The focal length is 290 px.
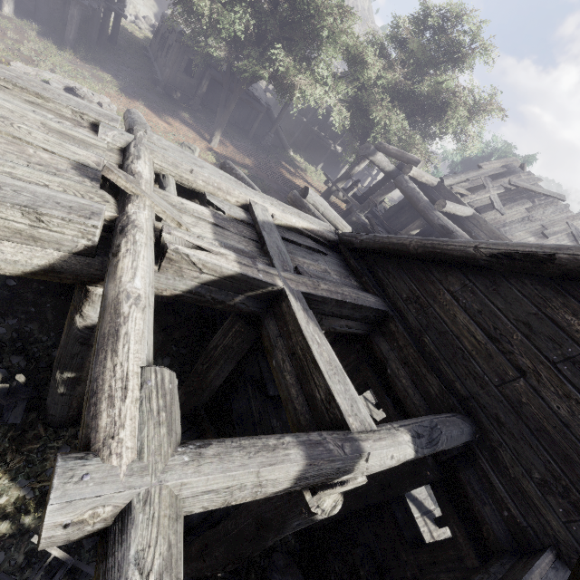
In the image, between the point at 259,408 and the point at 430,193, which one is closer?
the point at 259,408

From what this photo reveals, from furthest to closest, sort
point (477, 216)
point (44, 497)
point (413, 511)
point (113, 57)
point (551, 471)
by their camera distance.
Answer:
point (113, 57) > point (477, 216) > point (413, 511) > point (44, 497) > point (551, 471)

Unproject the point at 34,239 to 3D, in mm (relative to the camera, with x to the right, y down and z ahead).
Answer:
(-2277, -449, 2588)

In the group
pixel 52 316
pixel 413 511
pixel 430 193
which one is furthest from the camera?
pixel 430 193

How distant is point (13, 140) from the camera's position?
2992 mm

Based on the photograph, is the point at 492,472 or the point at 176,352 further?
the point at 176,352

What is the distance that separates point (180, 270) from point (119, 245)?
737 millimetres

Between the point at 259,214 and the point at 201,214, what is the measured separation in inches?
46.7

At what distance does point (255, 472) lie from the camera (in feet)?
6.33

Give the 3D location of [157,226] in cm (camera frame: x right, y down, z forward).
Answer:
(-160, -77, 349)

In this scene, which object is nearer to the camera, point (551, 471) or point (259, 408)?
point (551, 471)

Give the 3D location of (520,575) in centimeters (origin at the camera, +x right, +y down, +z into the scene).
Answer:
(225, 278, 282)

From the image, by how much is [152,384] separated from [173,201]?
2.93 meters

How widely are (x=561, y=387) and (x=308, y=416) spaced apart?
10.3ft

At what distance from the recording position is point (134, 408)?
1.79 m

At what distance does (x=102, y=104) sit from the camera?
37.1 ft

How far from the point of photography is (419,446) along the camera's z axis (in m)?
3.19

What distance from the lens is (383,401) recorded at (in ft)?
17.1

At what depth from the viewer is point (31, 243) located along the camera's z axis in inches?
103

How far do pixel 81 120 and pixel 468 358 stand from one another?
257 inches

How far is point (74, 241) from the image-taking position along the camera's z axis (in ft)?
8.94

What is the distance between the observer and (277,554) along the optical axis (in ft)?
19.6

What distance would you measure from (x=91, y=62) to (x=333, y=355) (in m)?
20.5
